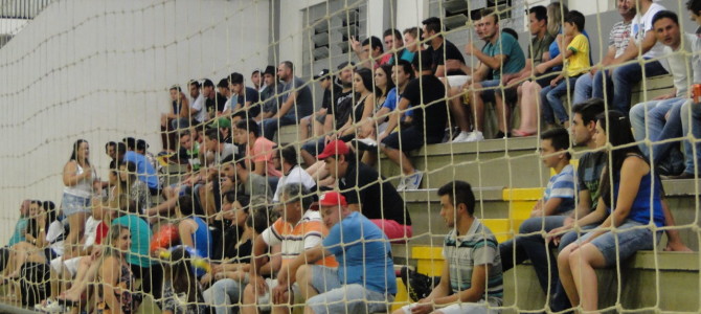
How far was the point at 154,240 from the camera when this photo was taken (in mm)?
12918

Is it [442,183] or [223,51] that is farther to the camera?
[223,51]

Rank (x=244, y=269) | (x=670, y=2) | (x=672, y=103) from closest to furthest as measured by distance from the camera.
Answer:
(x=672, y=103) < (x=244, y=269) < (x=670, y=2)

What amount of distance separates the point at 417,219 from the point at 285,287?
5.14ft

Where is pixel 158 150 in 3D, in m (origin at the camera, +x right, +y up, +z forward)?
(-1.93, 0.07, 20.38)

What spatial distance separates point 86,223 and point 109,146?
6.21ft

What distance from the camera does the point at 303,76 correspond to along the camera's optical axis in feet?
71.0

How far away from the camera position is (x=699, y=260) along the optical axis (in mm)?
7589

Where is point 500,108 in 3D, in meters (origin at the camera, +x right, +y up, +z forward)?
(0.96, 0.31, 12.96)

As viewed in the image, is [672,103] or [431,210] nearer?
[672,103]

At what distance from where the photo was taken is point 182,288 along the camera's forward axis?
39.3 feet

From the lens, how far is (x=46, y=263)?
50.3ft

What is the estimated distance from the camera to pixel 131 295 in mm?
12805

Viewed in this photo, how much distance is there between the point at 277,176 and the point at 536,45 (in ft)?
6.57

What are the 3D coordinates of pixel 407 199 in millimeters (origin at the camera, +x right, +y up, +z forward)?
(338, -251, 12044)

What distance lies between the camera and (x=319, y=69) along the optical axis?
69.8 ft

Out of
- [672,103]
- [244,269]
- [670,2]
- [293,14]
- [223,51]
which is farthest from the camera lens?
[293,14]

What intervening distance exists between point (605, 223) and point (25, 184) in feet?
32.5

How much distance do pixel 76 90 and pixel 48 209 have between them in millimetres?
1688

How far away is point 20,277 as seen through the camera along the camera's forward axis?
49.4 ft

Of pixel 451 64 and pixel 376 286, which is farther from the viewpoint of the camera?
pixel 451 64

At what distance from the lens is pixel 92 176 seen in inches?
587

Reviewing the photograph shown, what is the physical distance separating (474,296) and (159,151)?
11.9 meters
